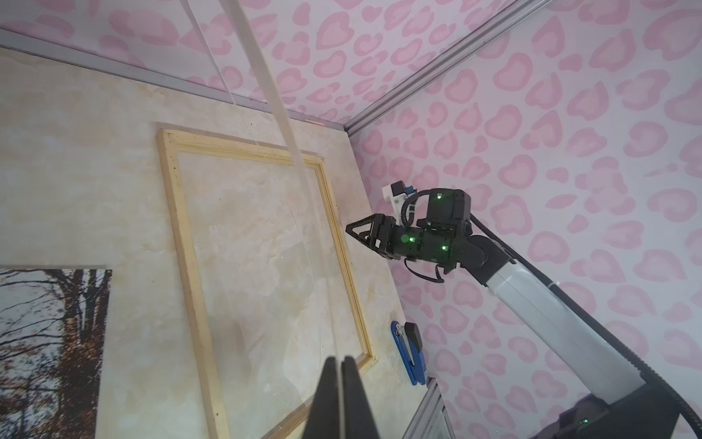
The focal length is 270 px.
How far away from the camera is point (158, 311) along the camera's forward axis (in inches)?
11.92

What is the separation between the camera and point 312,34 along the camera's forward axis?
45.3 centimetres

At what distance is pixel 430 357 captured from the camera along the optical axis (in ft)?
2.55

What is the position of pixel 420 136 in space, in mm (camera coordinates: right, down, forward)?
(184, -209, 729)

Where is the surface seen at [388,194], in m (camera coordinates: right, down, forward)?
(0.075, -0.048, 0.553)

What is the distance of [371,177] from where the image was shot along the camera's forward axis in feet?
2.69

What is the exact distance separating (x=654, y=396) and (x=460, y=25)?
0.63 metres

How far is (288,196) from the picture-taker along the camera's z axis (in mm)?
521

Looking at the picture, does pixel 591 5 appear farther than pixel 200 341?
Yes

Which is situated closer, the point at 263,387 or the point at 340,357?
the point at 263,387

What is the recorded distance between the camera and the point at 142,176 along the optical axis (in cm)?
33.0

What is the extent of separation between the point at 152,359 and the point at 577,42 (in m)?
0.85

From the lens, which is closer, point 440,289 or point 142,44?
point 142,44

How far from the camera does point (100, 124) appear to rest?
1.019ft

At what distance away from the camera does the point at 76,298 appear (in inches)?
9.86

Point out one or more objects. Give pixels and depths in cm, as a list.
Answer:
- blue stapler (409, 353): 66.2 cm

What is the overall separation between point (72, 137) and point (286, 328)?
14.15 inches

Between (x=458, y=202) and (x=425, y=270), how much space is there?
0.34 m
